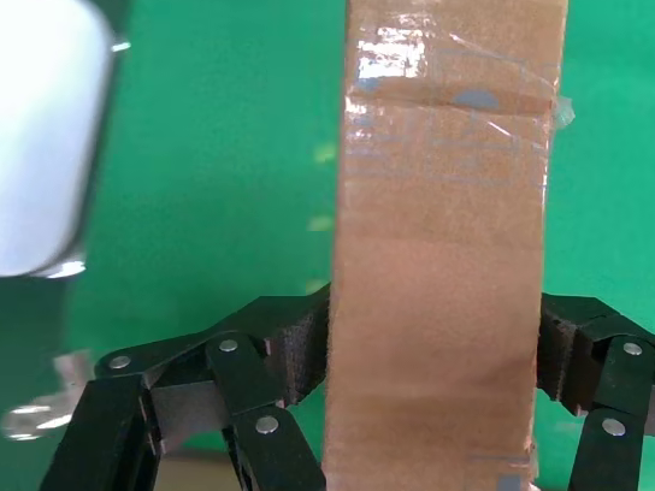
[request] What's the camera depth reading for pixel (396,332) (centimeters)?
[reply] Roughly 12.0 centimetres
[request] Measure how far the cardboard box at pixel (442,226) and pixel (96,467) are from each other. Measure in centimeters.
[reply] Roughly 8.0 centimetres
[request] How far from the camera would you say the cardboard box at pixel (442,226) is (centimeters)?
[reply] Roughly 11.9 centimetres
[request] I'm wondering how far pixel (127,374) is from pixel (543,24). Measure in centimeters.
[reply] Roughly 11.5 centimetres
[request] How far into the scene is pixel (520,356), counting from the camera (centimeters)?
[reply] Roughly 11.8 centimetres
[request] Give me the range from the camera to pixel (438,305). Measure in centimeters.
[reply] Roughly 11.9 centimetres
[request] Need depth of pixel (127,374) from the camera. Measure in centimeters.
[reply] Roughly 10.4 centimetres
